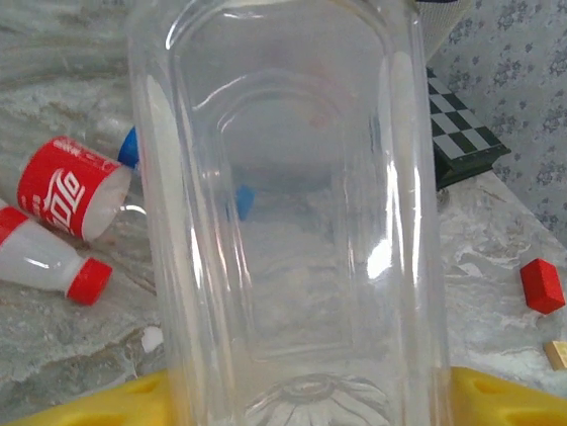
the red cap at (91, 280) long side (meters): 0.03
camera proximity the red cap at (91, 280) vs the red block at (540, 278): red cap
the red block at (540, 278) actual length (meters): 0.07
